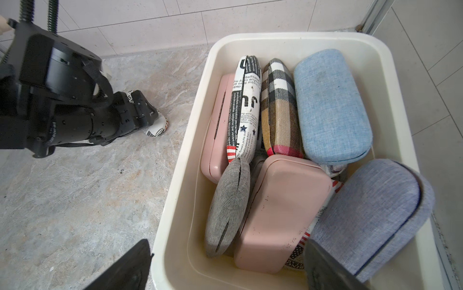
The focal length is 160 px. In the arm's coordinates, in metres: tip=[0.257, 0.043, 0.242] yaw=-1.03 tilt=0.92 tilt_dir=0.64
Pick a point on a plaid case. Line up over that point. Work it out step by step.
Plaid case: pixel (278, 107)
Going straight down, the gripper lands at: (238, 241)
Offset right in the image ≈ 0.059 m
Offset up in the image ≈ 0.141 m
Image right, in the arm's axes = (cos(yaw), sin(yaw)) = (cos(-1.03), sin(-1.03)) = (0.515, -0.857)
Image up, in the arm's axes = (-sin(yaw), cos(yaw)) = (0.857, 0.515)
Move = offset right × image right + offset up × image up = 0.059 × (0.515, -0.857) + 0.141 × (0.857, 0.515) = (0.151, 0.022) m
Target = tip + move = (0.257, 0.043) + (0.151, 0.022) = (0.408, 0.065) m
Length of the move = √(0.151² + 0.022²) = 0.153 m
Lined up before the move (within 0.02 m)? 0.153 ≥ 0.02, so no
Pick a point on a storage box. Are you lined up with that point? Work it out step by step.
Storage box: pixel (182, 269)
Going straight down, the gripper lands at: (238, 241)
Offset right in the image ≈ -0.062 m
Offset up in the image ≈ -0.026 m
Image right, in the arm's axes = (cos(yaw), sin(yaw)) = (cos(-1.03), sin(-1.03)) = (0.515, -0.857)
Image up, in the arm's axes = (-sin(yaw), cos(yaw)) = (0.857, 0.515)
Move = offset right × image right + offset up × image up = -0.062 × (0.515, -0.857) + (-0.026) × (0.857, 0.515) = (-0.054, 0.040) m
Target = tip + move = (0.257, 0.043) + (-0.054, 0.040) = (0.203, 0.083) m
Length of the move = √((-0.054)² + 0.040²) = 0.067 m
Lined up (within 0.02 m)? 0.067 ≥ 0.02, so no
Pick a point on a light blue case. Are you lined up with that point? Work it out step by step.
Light blue case: pixel (333, 118)
Going straight down, the gripper lands at: (238, 241)
Offset right in the image ≈ 0.108 m
Offset up in the image ≈ 0.110 m
Image right, in the arm's axes = (cos(yaw), sin(yaw)) = (cos(-1.03), sin(-1.03)) = (0.515, -0.857)
Image up, in the arm's axes = (-sin(yaw), cos(yaw)) = (0.857, 0.515)
Move = offset right × image right + offset up × image up = 0.108 × (0.515, -0.857) + 0.110 × (0.857, 0.515) = (0.150, -0.036) m
Target = tip + move = (0.257, 0.043) + (0.150, -0.036) = (0.407, 0.007) m
Length of the move = √(0.150² + (-0.036)²) = 0.154 m
Lined up (within 0.02 m)? 0.154 ≥ 0.02, so no
